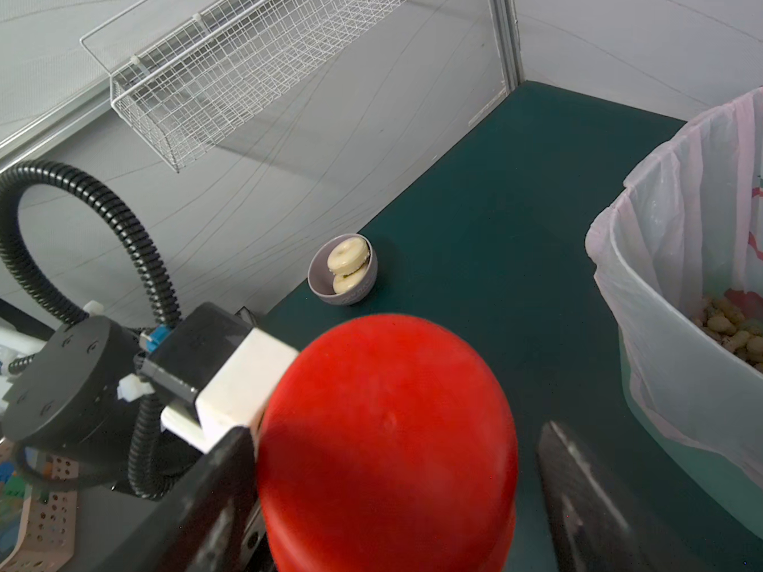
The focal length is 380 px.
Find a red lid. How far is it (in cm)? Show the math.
Pixel: (387, 460)
Edges: (259, 447), (516, 447)
Span in the image = 516 - 259 = 257 px
Real span: about 6.1 cm
Depth = focal length * real span / span in the image = 380 * 6.1 / 257 = 9.0 cm
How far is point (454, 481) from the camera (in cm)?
8.5
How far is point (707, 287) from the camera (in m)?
0.356
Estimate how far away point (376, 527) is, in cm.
8.1
